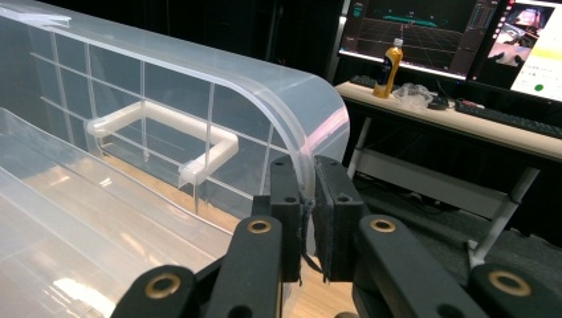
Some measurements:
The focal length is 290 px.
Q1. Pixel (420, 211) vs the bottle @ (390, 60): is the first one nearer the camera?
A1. no

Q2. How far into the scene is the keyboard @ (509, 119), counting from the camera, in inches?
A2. Estimated at 44.6 inches.

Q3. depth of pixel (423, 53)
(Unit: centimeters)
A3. That's 130.3 centimeters.

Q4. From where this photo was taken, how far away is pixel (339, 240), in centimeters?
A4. The camera is 7.9 centimeters from pixel (339, 240).

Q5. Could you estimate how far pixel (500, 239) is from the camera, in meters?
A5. 1.662 meters from the camera.

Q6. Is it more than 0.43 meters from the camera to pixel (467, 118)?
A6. yes

